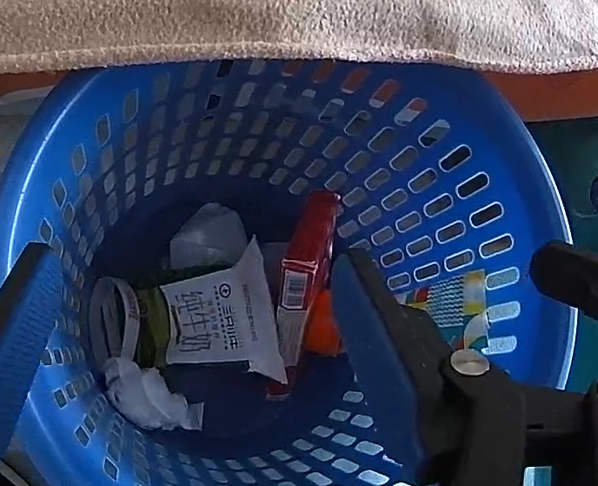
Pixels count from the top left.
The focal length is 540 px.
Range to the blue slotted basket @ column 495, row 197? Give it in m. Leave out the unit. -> 0.267
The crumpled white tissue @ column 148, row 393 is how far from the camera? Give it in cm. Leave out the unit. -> 36.0
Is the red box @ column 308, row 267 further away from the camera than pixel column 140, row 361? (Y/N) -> N
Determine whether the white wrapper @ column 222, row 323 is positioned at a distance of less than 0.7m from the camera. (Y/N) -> Y
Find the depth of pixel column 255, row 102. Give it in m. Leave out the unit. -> 0.294
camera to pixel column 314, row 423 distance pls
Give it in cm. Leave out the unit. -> 37.3
